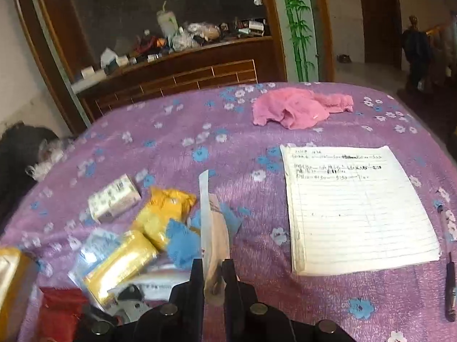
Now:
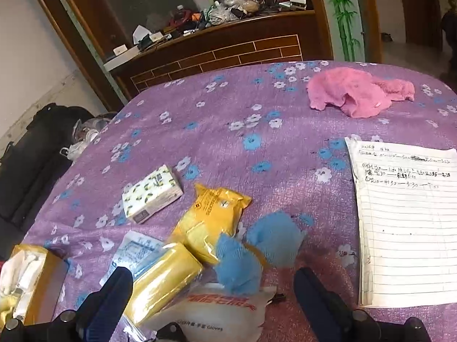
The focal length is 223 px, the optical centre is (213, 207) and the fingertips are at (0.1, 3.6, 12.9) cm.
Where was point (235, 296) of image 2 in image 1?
[184, 268]
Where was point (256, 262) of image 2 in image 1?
[199, 241]
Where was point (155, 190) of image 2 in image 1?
[117, 195]
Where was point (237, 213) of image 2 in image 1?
[186, 209]
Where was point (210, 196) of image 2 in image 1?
[162, 195]
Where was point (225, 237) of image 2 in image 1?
[173, 222]
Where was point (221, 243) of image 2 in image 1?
[169, 227]
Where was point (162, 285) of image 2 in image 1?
[123, 266]
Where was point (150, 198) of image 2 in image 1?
[113, 201]
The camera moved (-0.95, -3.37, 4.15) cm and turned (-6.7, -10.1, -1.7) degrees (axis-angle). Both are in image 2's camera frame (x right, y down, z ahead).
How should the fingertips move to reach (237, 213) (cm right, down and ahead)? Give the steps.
In image 1: (186, 209)
Lens distortion: small
With the camera's turn undone = (186, 209) rotated by (6.7, 10.1, 1.7) degrees = (226, 183)
Parallax in y = 183 - 213 = -30 px
Pixels from centre = 183 - 207 = -24 px
Depth = (focal length × move down - pixels from centre × move ahead) / parallax = (223 × (-3.37) - (-24) × 4.15) / (-30) = (-751.51 - (-99.6)) / (-30) = -651.91 / (-30) = 21.7 cm
Right of the camera = (x - centre x) × depth / focal length = (237 - 213) × 21.7 / 223 = 2.3 cm
Down from the camera = (y - centre y) × depth / focal length = (213 - 207) × 21.7 / 223 = 0.6 cm
Offset = (right, down, depth) - fingertips = (2.3, 0.6, 21.7) - (0.1, 3.6, 12.9) = (2.2, -3.0, 8.8) cm
Between the fingers? no
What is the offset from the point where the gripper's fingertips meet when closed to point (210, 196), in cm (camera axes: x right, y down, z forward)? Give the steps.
In image 1: (162, 195)
Lens distortion: small
With the camera's turn undone = (162, 195) rotated by (6.7, 10.1, 1.7) degrees = (203, 168)
Parallax in y = 168 - 196 = -28 px
Pixels from centre = 168 - 207 = -39 px
Depth = (focal length × move down - pixels from centre × move ahead) / parallax = (223 × (-3.37) - (-39) × 4.15) / (-28) = (-751.51 - (-161.85)) / (-28) = -589.66 / (-28) = 21.1 cm
Right of the camera = (x - centre x) × depth / focal length = (210 - 213) × 21.1 / 223 = -0.3 cm
Down from the camera = (y - centre y) × depth / focal length = (196 - 207) × 21.1 / 223 = -1.0 cm
Offset = (right, down, depth) - fingertips = (-0.3, -1.0, 21.1) - (0.1, 3.6, 12.9) = (-0.4, -4.6, 8.2) cm
Between the fingers? no
